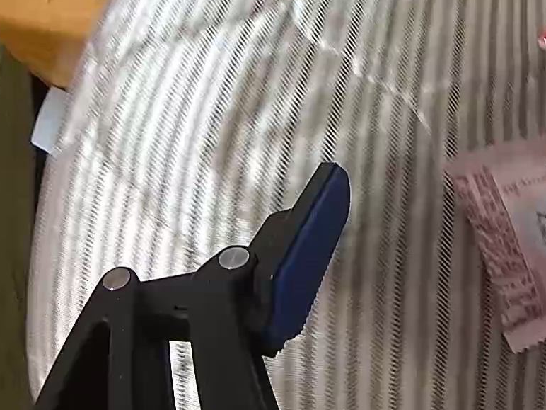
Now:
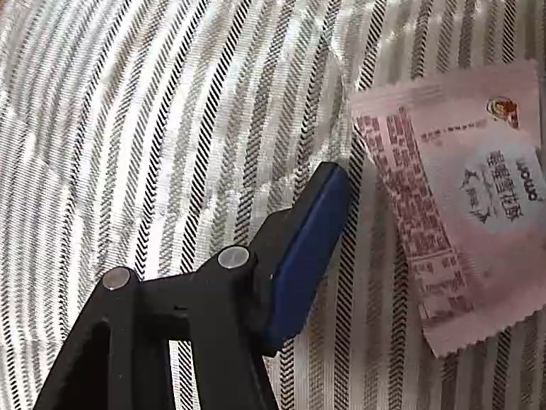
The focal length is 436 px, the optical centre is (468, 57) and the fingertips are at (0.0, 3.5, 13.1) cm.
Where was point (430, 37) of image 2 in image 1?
[497, 109]
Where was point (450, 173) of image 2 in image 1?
[526, 215]
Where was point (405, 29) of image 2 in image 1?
[477, 102]
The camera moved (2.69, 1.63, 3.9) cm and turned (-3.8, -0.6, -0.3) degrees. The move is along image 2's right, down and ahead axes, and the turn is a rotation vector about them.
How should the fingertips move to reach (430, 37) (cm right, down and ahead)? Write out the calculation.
In image 1: (497, 109)
Lens distortion: small
Without the rotation = (497, 109) rotated by (3.8, 0.6, 0.3) degrees = (501, 80)
Disparity in x = 501 - 430 = 71 px
Pixels from centre = 501 - 468 = 33 px
Depth = (focal length * move right - pixels from centre * move ahead) / disparity = (436 * 2.69 - 33 * 3.9) / 71 = (1172.84 - 128.7) / 71 = 1044.14 / 71 = 14.7 cm
Right of the camera = (x - centre x) * depth / focal length = (430 - 468) * 14.7 / 436 = -1.3 cm
Down from the camera = (y - centre y) * depth / focal length = (37 - 57) * 14.7 / 436 = -0.7 cm
From the fingertips = (right, down, depth) - fingertips = (-1.3, -0.7, 14.7) - (0.0, 3.5, 13.1) = (-1.3, -4.2, 1.6) cm
Would the fingertips close on that exact spot? no
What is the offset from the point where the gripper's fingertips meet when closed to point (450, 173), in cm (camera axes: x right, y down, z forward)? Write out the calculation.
In image 1: (526, 215)
Lens distortion: small
Without the rotation = (526, 215) rotated by (3.8, 0.6, 0.3) degrees = (529, 184)
Disparity in x = 529 - 450 = 79 px
Pixels from centre = 529 - 468 = 61 px
Depth = (focal length * move right - pixels from centre * move ahead) / disparity = (436 * 2.69 - 61 * 3.9) / 79 = (1172.84 - 237.9) / 79 = 934.94 / 79 = 11.8 cm
Right of the camera = (x - centre x) * depth / focal length = (450 - 468) * 11.8 / 436 = -0.5 cm
Down from the camera = (y - centre y) * depth / focal length = (173 - 57) * 11.8 / 436 = 3.1 cm
From the fingertips = (right, down, depth) - fingertips = (-0.5, 3.1, 11.8) - (0.0, 3.5, 13.1) = (-0.5, -0.4, -1.3) cm
Would the fingertips close on that exact spot? yes
